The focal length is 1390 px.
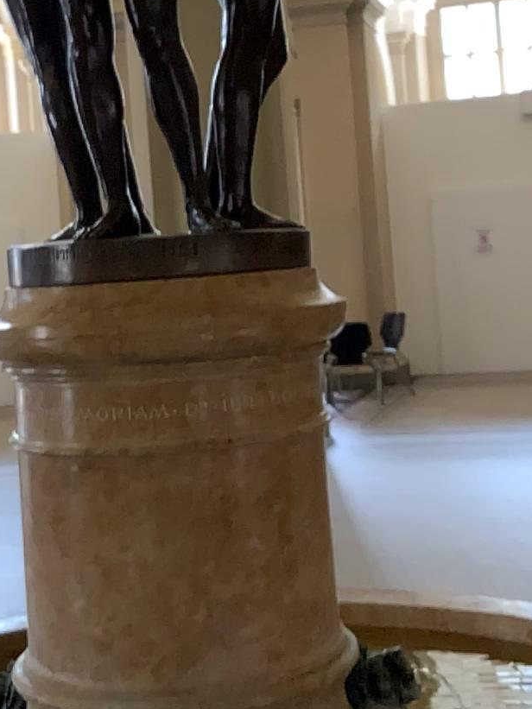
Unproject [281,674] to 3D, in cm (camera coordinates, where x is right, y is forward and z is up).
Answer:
(2, 189, -42)

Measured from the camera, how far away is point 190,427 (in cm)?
182

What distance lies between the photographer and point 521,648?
8.67 ft

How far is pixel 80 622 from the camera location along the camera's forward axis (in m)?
1.87

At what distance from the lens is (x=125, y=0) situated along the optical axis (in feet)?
5.93

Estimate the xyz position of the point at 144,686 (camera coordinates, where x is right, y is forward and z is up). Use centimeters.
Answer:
(-16, 184, -43)

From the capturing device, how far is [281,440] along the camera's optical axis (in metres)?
1.89

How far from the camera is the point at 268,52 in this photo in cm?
205

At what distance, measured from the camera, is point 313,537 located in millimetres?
1948

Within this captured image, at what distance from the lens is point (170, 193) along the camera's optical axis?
1.90 meters

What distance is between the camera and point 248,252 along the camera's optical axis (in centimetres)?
186
